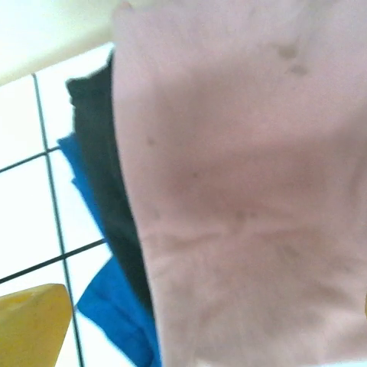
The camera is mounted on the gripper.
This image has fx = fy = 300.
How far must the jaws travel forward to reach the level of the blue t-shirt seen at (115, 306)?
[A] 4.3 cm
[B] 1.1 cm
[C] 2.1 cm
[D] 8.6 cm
D
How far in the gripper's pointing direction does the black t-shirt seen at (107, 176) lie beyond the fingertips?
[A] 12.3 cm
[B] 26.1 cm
A
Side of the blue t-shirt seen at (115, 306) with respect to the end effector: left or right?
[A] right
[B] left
B
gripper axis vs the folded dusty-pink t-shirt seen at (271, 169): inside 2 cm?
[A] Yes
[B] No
B
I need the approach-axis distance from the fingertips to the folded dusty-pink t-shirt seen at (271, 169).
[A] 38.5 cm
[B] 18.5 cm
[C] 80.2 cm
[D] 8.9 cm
D
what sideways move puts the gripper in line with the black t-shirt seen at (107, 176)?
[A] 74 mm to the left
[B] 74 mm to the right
A
